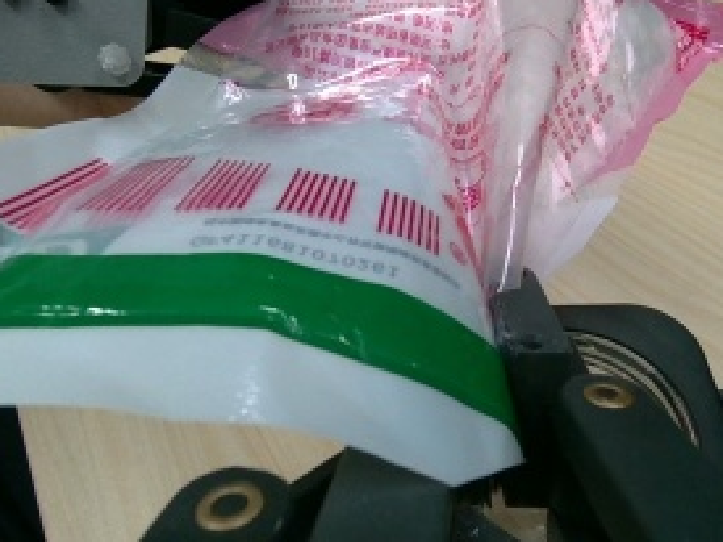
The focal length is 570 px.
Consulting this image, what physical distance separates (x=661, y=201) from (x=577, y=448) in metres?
0.269

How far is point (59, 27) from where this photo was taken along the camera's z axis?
107 mm

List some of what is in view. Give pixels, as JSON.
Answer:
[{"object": "bag", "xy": [303, 177]}]

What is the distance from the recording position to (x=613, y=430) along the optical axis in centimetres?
6.2

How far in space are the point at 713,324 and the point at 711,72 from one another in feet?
0.754

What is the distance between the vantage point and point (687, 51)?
151 millimetres

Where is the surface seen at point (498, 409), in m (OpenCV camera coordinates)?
(0.018, 0.018, 0.074)

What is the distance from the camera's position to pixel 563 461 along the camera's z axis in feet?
0.240

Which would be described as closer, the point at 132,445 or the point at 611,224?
the point at 132,445

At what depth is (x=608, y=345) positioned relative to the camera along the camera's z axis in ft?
0.469

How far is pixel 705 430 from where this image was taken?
0.398ft

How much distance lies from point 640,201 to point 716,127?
0.092m

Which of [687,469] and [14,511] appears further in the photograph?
[14,511]

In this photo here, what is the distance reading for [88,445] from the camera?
24.0cm

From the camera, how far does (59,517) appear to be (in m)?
0.222

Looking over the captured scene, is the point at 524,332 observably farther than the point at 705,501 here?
Yes

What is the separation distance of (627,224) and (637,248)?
1.7 cm

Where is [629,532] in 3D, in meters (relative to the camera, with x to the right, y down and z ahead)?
(0.025, 0.025, 0.051)
